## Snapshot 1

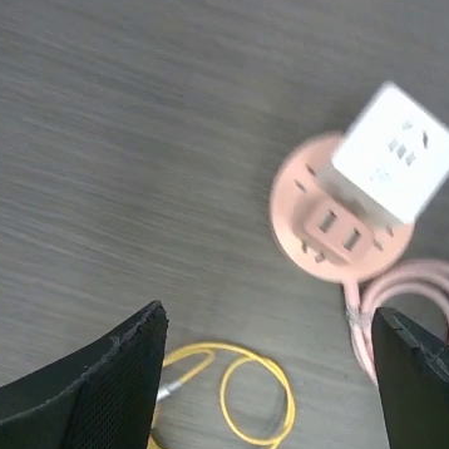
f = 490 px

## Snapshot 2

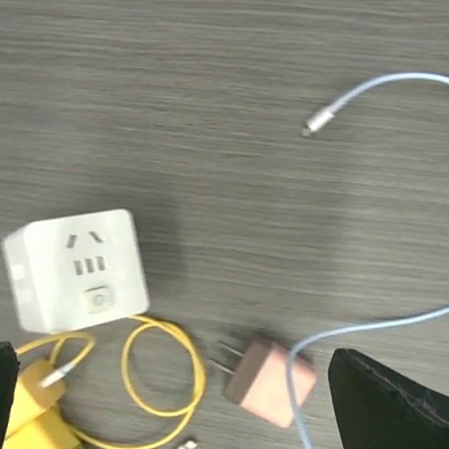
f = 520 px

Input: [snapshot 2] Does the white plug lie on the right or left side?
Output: Left
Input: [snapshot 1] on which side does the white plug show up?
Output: Right
